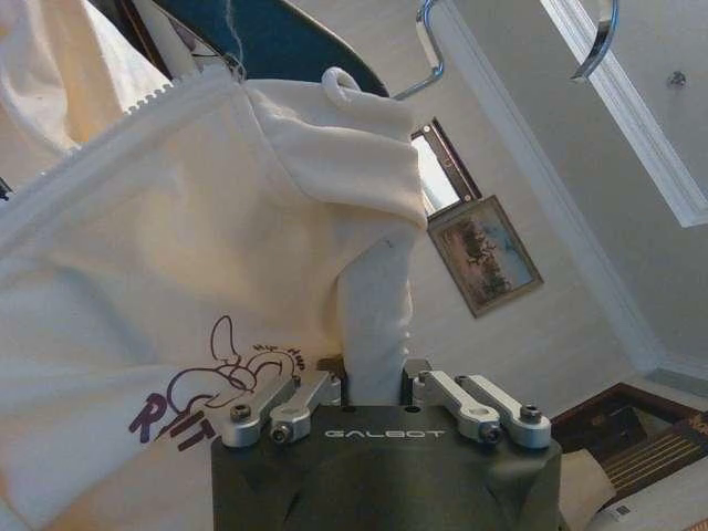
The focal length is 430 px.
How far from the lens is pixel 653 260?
2889 millimetres

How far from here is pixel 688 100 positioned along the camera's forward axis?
7.116ft

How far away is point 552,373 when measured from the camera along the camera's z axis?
11.190ft

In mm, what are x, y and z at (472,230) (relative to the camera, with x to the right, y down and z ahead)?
(1005, -309, 3508)

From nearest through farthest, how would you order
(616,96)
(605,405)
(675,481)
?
(675,481), (616,96), (605,405)

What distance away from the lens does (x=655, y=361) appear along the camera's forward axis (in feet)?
10.964

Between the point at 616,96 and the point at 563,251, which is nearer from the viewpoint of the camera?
the point at 616,96

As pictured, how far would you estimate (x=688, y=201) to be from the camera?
2.440 meters

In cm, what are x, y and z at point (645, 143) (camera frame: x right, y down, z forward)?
(171.9, -72.8, 248.6)

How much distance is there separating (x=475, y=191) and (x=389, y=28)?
1.574 m

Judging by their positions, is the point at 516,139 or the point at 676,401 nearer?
the point at 676,401

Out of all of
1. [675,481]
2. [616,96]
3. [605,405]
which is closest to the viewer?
[675,481]

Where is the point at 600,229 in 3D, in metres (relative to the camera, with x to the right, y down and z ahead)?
(1.922, -0.300, 3.292)

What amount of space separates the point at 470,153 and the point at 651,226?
55.35 inches

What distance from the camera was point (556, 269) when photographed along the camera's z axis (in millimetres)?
3454

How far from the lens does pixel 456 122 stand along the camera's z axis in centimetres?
357.0

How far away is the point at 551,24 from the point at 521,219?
1.406m

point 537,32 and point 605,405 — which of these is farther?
point 605,405

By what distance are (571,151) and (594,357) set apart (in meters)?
1.615

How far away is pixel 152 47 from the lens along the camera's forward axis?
116.54 inches

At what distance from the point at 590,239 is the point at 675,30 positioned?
1696 mm

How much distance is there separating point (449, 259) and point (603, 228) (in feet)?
3.808

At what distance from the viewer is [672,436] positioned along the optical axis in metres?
2.402
